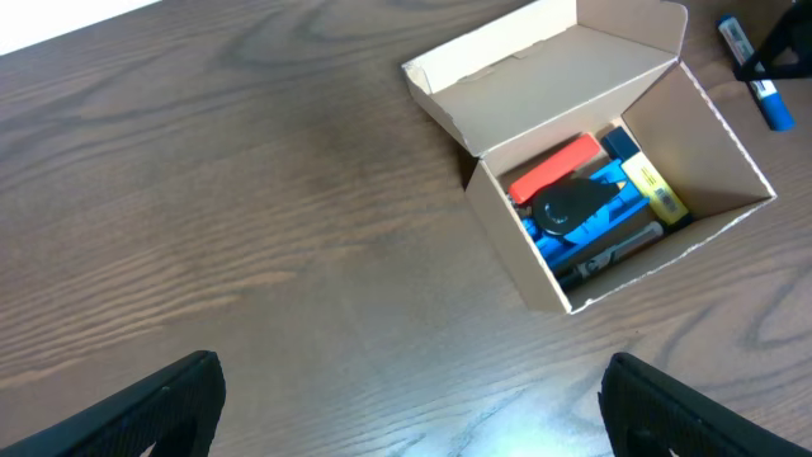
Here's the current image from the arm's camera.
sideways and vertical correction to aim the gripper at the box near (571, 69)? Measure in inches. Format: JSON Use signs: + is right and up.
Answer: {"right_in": 5.8, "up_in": 1.5}
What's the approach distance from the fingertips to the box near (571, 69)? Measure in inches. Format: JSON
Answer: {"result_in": 12.9}
